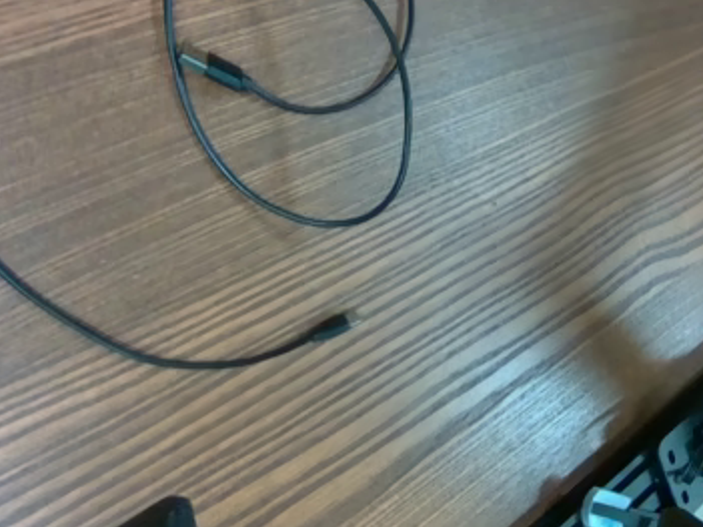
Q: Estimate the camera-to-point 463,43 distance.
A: 388 millimeters
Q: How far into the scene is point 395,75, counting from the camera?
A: 370 millimeters
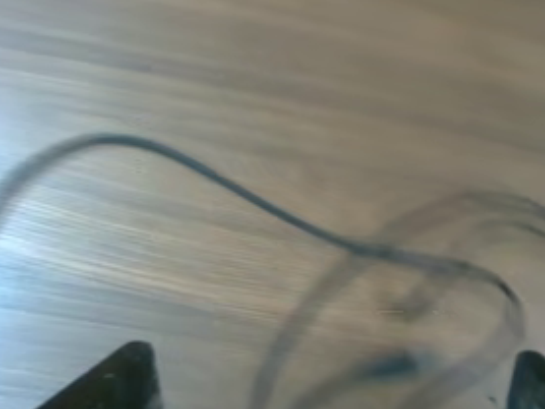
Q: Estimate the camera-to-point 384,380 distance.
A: 392 millimeters
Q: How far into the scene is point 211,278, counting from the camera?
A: 397 millimeters
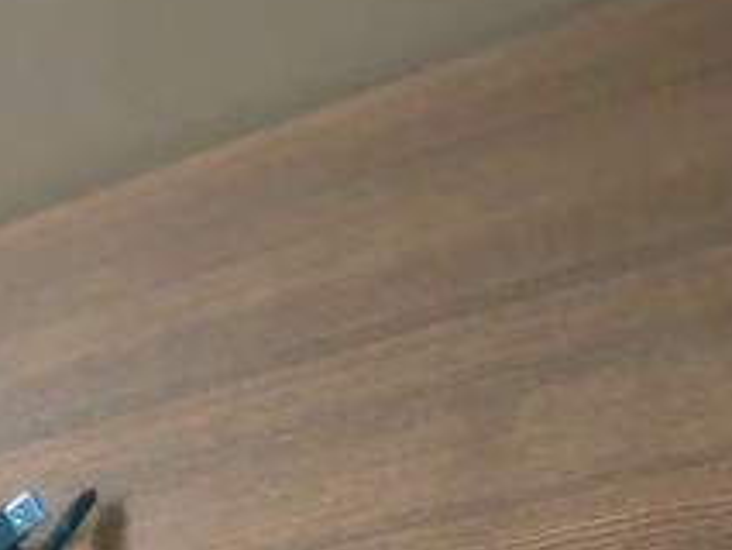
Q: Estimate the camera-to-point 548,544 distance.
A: 329 millimeters
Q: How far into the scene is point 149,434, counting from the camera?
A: 452 millimeters
